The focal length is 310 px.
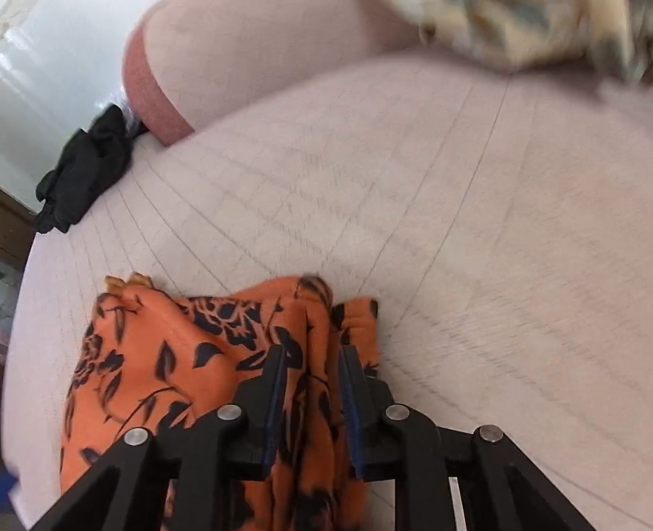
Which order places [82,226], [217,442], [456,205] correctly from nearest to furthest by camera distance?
[217,442] < [456,205] < [82,226]

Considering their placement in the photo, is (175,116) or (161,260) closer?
(161,260)

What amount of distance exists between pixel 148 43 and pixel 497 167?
1.479 ft

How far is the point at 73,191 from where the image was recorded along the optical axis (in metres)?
0.366

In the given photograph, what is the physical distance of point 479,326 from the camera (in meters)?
0.124

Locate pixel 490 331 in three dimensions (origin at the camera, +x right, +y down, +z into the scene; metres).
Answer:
(0.073, 0.029, 0.121)

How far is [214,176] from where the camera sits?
0.259m

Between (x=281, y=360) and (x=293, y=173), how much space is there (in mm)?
154

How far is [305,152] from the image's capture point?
225 millimetres

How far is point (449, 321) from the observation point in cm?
13.1

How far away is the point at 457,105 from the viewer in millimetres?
192

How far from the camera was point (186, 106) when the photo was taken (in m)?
0.361

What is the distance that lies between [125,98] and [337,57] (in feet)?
1.162

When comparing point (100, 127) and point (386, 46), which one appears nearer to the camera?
point (386, 46)

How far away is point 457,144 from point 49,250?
2.066 ft

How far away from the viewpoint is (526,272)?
125 millimetres

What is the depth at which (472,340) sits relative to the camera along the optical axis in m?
0.123

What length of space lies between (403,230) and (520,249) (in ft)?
0.207

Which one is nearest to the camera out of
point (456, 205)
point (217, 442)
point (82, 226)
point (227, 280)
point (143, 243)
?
point (217, 442)

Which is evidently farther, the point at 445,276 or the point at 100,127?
the point at 100,127

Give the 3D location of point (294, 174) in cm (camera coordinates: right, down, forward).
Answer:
(-2.3, -6.5, 21.6)

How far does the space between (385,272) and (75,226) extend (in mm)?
505

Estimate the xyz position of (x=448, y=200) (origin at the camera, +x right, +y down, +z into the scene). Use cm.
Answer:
(6.8, -3.6, 15.9)
